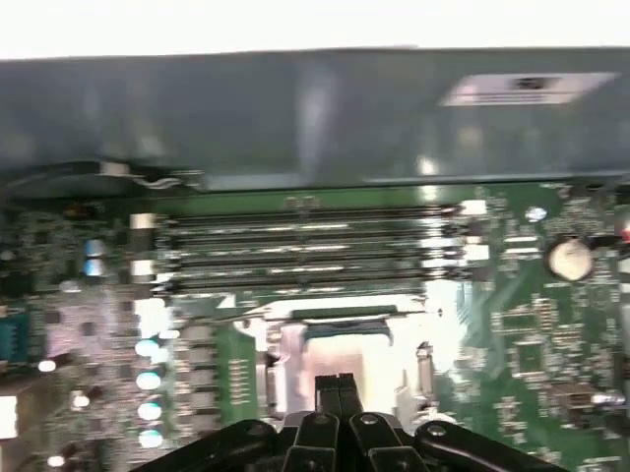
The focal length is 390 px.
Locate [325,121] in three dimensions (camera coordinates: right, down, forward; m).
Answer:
(0.003, -0.030, 0.100)

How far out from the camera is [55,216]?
0.184 meters

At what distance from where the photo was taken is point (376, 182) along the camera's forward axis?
186 millimetres

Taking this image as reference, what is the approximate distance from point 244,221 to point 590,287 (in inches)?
6.97

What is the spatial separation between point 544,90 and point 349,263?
11.9 centimetres

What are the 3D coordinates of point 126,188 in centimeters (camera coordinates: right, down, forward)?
(-8.3, -2.3, 17.3)

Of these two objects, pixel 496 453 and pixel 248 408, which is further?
pixel 248 408

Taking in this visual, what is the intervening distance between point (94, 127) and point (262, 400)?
0.138 meters

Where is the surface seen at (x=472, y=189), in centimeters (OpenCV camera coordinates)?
(8.0, -2.5, 19.4)

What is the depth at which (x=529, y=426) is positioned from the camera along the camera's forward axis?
0.632ft

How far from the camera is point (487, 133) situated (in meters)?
0.116

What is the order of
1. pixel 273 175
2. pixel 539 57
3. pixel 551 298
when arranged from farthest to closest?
pixel 551 298 → pixel 273 175 → pixel 539 57

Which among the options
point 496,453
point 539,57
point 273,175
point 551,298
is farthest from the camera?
point 551,298

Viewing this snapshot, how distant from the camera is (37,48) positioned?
4.0 cm

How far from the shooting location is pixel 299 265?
0.616 feet

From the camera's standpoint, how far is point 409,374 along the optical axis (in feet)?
0.602

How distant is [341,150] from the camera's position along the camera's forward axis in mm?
131

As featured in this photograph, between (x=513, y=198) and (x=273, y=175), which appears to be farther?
(x=513, y=198)

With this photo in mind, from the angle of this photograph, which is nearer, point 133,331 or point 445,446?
point 445,446

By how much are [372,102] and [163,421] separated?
0.566ft

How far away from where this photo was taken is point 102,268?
18.0 centimetres

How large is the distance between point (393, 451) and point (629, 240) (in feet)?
0.529

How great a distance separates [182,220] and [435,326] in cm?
13.2
